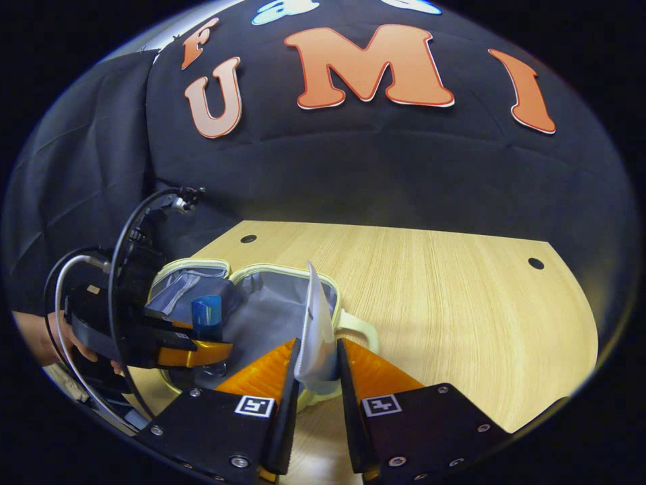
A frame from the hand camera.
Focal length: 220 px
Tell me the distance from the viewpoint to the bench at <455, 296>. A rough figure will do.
It's about 344mm away.

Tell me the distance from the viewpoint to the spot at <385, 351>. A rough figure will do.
It's about 272mm away.

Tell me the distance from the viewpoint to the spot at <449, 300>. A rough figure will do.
It's about 339mm away.

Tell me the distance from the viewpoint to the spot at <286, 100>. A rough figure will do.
It's about 415mm away.

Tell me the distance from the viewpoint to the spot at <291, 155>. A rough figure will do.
It's about 524mm away.

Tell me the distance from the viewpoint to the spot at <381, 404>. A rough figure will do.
It's about 57mm away.

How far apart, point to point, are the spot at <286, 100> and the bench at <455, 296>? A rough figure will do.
approx 618mm

